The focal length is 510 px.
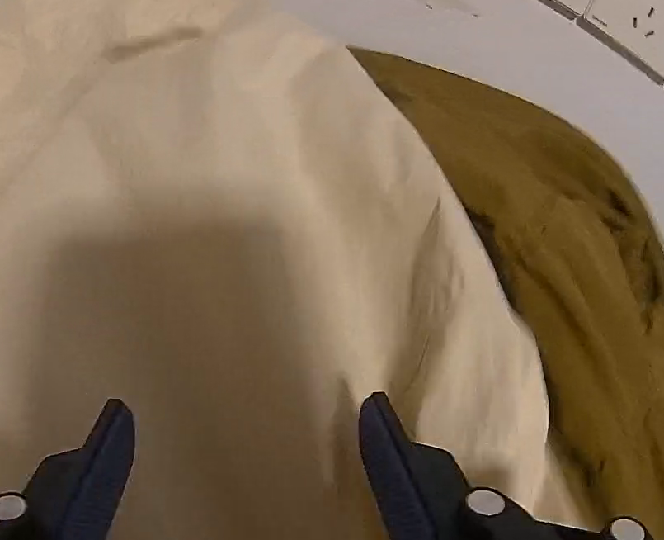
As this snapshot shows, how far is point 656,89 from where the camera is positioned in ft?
0.89

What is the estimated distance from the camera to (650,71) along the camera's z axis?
26.7 cm

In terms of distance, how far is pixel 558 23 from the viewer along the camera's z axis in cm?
27.2

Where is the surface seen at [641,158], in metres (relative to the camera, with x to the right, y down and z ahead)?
(0.218, -0.077, 0.304)

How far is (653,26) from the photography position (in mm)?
248

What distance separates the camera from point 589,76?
285 mm

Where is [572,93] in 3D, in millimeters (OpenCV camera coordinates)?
(160, -114, 296)

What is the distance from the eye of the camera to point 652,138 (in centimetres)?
29.2

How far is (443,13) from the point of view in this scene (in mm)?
294

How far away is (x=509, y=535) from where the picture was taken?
7.4 cm

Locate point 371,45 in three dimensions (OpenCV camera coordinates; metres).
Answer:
(0.031, -0.154, 0.332)

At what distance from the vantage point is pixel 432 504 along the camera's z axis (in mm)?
82
